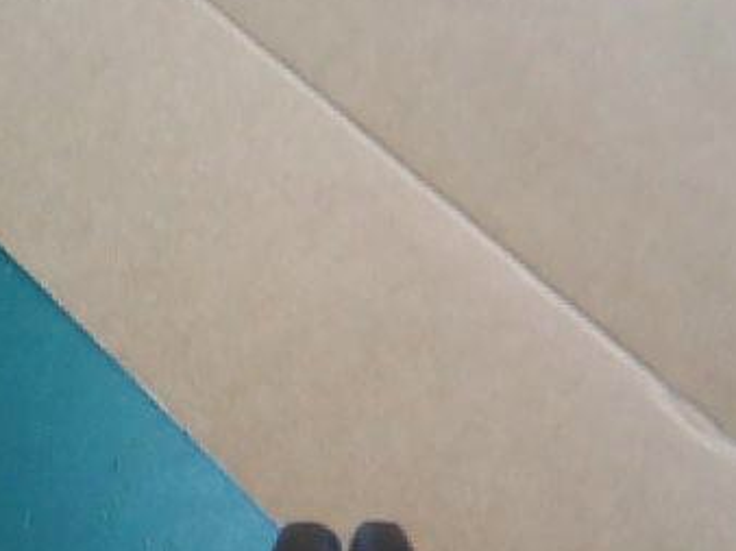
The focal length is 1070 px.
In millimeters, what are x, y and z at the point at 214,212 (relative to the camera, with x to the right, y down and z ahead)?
(-46, -19, 319)

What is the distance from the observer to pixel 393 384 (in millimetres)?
306

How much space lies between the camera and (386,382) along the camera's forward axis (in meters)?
0.31

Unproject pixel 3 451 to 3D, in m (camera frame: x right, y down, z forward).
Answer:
(-0.104, 0.050, 0.301)

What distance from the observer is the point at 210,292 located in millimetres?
312

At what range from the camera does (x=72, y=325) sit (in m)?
0.31

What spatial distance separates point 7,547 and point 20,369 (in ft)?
0.17

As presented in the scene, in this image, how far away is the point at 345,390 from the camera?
0.31 metres

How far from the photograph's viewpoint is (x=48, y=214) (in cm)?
32.2

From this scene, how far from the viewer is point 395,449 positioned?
0.30 metres

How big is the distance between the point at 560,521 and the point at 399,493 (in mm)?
44

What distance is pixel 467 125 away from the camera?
0.33 m

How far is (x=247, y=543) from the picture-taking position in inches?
11.40

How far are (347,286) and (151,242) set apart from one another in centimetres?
6.0

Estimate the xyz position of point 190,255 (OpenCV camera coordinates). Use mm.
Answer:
(-52, -6, 316)
